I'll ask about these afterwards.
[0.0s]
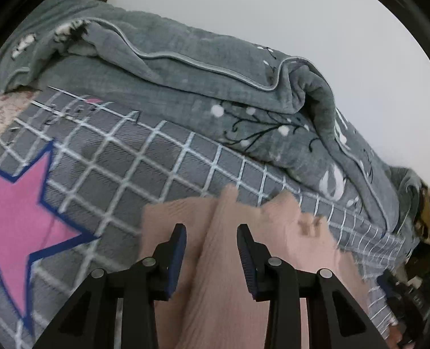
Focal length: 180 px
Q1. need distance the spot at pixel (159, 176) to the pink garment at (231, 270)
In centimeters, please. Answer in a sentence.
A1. The actual distance between the spot at pixel (159, 176) and the pink garment at (231, 270) is close to 11.8 centimeters.

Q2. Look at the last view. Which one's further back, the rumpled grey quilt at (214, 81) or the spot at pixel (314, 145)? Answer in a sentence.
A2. Between the spot at pixel (314, 145) and the rumpled grey quilt at (214, 81), the one that lies farther from the camera is the spot at pixel (314, 145).

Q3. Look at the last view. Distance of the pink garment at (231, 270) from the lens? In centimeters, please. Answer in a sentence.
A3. Judging by eye, the pink garment at (231, 270) is 13.0 centimeters from the camera.

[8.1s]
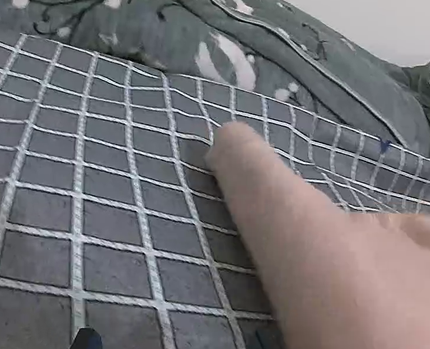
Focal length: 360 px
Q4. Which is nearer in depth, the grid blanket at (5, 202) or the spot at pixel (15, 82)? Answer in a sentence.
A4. From the camera's viewpoint, the closer of the grid blanket at (5, 202) and the spot at pixel (15, 82) is the grid blanket at (5, 202).

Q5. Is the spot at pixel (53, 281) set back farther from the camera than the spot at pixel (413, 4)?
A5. No.

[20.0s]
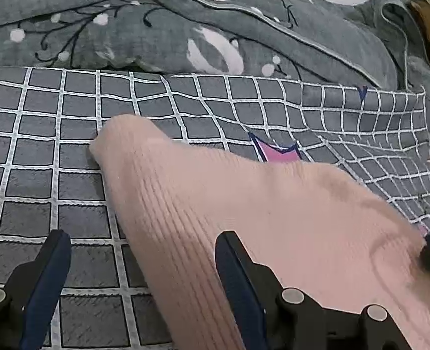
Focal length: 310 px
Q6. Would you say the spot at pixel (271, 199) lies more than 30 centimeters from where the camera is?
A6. No.

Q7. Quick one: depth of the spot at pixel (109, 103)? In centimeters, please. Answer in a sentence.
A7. The distance between the lens and the spot at pixel (109, 103) is 32.0 centimeters.

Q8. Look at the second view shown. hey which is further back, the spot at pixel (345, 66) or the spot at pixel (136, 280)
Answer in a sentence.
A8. Of the spot at pixel (345, 66) and the spot at pixel (136, 280), the one sitting further away is the spot at pixel (345, 66).

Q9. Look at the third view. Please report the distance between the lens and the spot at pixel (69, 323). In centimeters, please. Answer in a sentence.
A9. From the lens, the spot at pixel (69, 323) is about 13.9 centimeters away.

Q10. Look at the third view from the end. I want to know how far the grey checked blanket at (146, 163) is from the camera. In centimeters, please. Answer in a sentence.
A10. The grey checked blanket at (146, 163) appears at a camera distance of 17.7 centimeters.

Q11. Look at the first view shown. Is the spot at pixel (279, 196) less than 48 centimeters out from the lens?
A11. Yes.

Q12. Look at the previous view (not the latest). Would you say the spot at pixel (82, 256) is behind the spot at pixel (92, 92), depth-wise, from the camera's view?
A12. No.

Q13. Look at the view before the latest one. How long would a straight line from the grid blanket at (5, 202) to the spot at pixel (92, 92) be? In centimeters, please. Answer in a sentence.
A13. Measured in 3D, the distance from the grid blanket at (5, 202) to the spot at pixel (92, 92) is 19.3 centimeters.

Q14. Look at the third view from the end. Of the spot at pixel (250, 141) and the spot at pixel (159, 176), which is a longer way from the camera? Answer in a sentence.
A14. As for the spot at pixel (250, 141) and the spot at pixel (159, 176), the farther away is the spot at pixel (250, 141).

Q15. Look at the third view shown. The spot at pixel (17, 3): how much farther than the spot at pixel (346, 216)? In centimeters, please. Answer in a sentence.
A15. Relative to the camera, the spot at pixel (17, 3) is deeper than the spot at pixel (346, 216) by 7.2 centimeters.

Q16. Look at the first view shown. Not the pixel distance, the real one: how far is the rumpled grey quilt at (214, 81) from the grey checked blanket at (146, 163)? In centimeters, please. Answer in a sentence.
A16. The grey checked blanket at (146, 163) lies at a distance from the rumpled grey quilt at (214, 81) of about 15.6 centimeters.

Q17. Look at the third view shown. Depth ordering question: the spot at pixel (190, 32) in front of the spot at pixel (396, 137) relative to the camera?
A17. Yes.

